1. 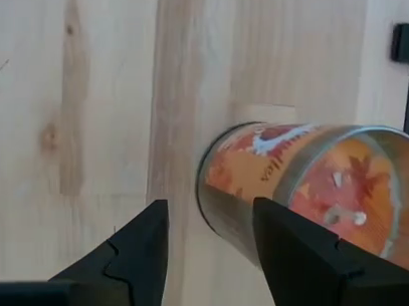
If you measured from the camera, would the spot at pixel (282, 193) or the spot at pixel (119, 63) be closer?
The spot at pixel (282, 193).

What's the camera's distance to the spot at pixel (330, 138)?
~12.5 centimetres.

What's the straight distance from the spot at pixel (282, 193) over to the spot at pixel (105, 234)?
~10.9 centimetres.

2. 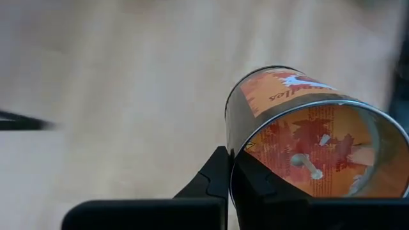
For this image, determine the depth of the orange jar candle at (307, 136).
~12.2 centimetres.

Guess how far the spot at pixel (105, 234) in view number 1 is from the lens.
~18.2 centimetres.

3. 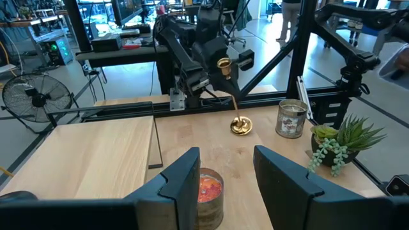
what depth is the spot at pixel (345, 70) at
~76.6 centimetres.

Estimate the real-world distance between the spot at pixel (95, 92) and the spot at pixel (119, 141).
~275.0 centimetres.

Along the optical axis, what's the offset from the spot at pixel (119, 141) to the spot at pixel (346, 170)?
~11.7 centimetres.

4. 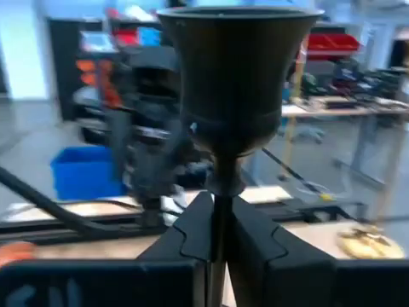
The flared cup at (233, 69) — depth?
~6.9 centimetres.

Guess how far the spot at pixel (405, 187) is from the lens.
~280.7 centimetres.

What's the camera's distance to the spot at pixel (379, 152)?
~362.2 centimetres.

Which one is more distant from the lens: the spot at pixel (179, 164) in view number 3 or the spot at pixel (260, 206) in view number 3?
The spot at pixel (260, 206) in view number 3.

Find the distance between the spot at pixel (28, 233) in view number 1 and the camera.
~16.7 centimetres.

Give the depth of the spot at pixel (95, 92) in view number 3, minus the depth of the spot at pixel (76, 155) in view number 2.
247.6 centimetres.

